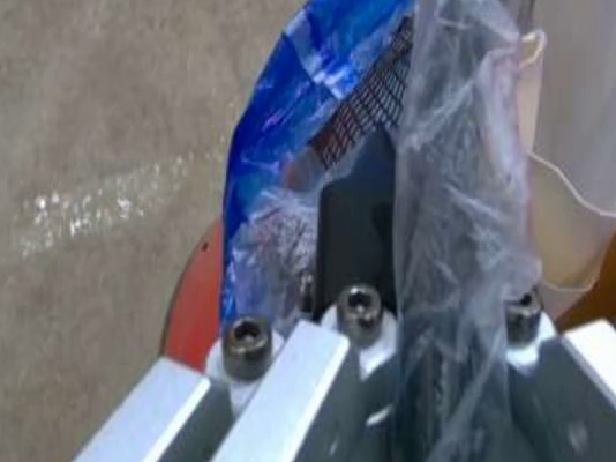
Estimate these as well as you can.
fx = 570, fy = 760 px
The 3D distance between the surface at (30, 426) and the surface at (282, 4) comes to 43.4 cm.
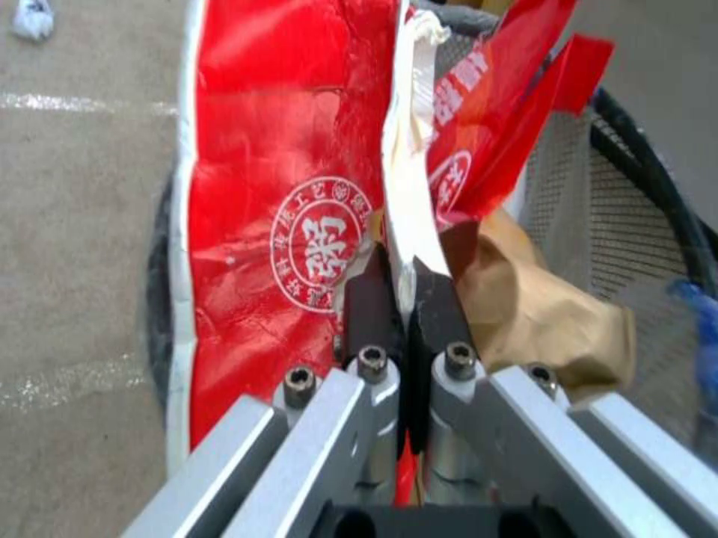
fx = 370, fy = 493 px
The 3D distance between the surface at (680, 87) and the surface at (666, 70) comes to 6.7 cm.
